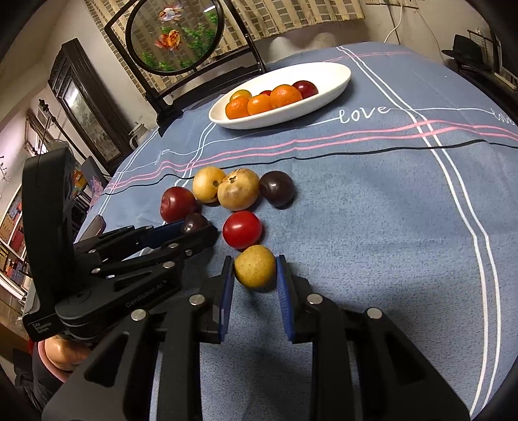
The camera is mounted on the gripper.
gripper opening for the yellow-green fruit at (254, 266) ... 0.025 meters
distance from camera to the yellow-green fruit at (254, 266) ... 0.108 meters
more remote of the cherry tomato at (243, 227) and the white plate at (332, 78) ... The white plate
